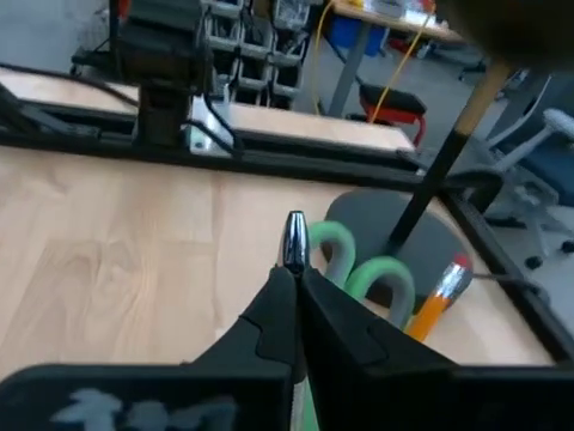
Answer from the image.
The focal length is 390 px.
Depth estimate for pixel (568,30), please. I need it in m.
around 0.217 metres
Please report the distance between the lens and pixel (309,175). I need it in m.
around 0.471 metres
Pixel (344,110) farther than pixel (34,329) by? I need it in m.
around 2.214 metres
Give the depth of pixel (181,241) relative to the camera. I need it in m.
around 0.349 metres
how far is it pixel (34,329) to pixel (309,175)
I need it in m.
around 0.323 metres
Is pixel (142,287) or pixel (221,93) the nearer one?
pixel (142,287)
